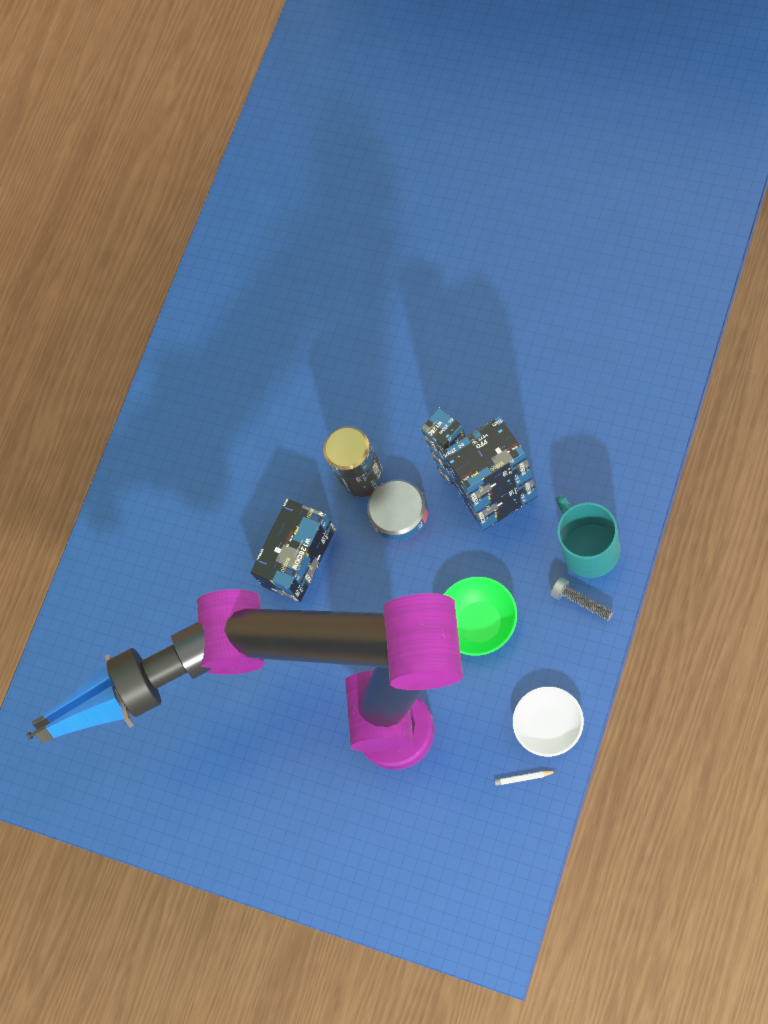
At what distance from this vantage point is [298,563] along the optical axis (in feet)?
7.489

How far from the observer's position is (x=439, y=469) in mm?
2331

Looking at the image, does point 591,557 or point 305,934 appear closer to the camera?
point 591,557

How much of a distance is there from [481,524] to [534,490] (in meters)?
0.090

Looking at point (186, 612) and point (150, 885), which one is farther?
point (150, 885)

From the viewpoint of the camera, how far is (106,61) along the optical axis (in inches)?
142.22

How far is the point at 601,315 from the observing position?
2403 mm

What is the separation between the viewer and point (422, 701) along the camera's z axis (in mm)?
2225

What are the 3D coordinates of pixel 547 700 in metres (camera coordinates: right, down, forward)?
(0.225, 0.260, 2.217)

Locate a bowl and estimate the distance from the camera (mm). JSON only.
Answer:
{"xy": [548, 721], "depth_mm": 2212}

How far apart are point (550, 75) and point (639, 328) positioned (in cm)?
47.0

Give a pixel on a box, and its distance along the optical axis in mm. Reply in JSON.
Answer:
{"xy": [293, 550], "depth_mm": 2291}

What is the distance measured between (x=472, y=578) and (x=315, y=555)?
0.234m

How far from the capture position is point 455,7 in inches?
103.67

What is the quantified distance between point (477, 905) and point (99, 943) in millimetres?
1063

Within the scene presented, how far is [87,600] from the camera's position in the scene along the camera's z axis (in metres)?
2.404

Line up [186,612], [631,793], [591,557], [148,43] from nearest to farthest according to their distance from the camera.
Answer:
[591,557] → [186,612] → [631,793] → [148,43]

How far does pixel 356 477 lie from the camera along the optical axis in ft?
7.543

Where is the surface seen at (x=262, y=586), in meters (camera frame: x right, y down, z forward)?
(-0.178, 0.109, 2.355)
